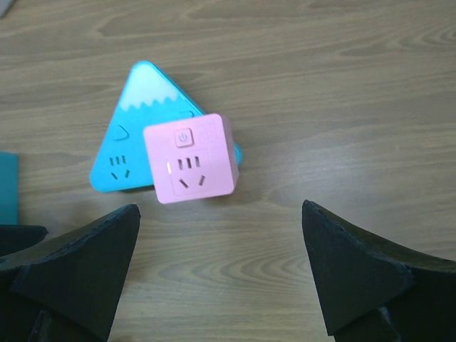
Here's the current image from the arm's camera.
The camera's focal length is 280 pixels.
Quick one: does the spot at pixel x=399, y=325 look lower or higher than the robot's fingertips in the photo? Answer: lower
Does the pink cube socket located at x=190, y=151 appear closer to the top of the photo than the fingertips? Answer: yes
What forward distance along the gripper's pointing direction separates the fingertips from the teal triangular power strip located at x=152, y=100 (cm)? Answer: around 13.9 centimeters
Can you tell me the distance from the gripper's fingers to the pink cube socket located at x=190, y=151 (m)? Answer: around 0.068 meters
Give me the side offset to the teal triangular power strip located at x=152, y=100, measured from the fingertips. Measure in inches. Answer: 2.6 inches to the left
